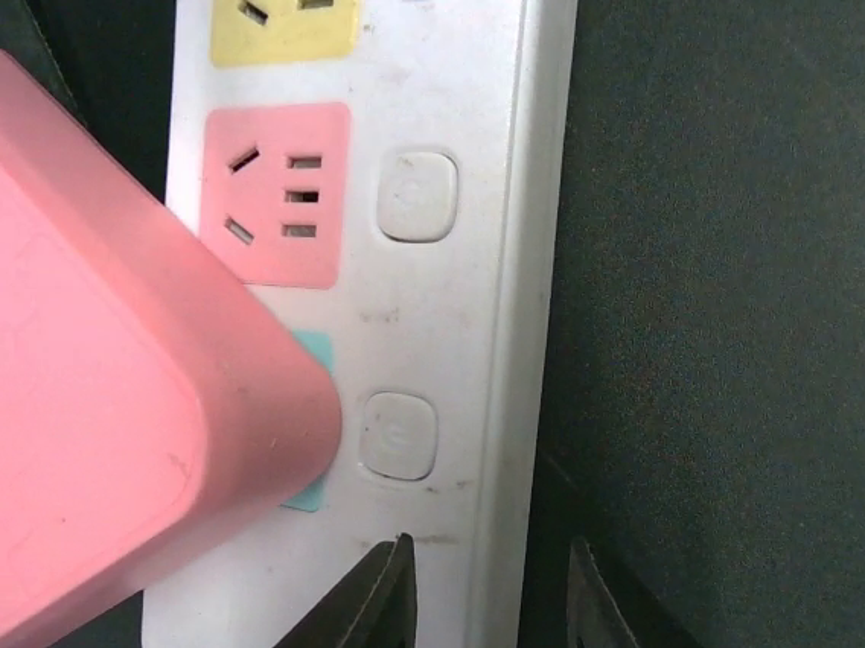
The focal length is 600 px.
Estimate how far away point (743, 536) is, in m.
0.113
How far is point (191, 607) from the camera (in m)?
0.120
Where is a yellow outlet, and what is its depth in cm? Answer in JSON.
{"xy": [255, 31], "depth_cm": 11.1}
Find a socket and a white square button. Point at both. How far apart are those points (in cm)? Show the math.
Socket: pixel (271, 198), depth ≈ 11.1 cm
White square button: pixel (418, 186), depth ≈ 10.0 cm
Offset across the image ≈ 2.9 cm
Depth offset = 11.1 - 10.0 = 1.1 cm
Straight-line distance = √(offset across the image² + depth offset²) = √(2.9² + 1.1²) = 3.1 cm
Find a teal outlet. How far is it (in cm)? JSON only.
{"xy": [309, 501], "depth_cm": 10.9}
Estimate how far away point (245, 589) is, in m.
0.115
